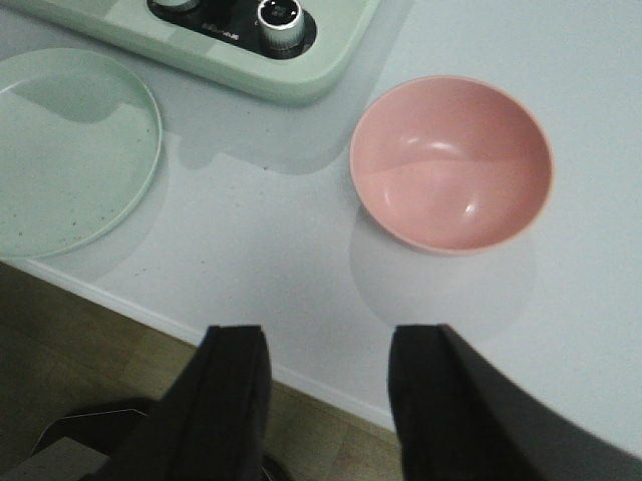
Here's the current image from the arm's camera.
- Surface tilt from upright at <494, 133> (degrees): 31
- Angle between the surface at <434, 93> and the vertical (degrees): 38
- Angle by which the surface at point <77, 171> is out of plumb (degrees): 89
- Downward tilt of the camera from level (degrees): 70
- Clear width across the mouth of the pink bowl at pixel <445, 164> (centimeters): 11.9
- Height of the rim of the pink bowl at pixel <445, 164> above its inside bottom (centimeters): 4.8
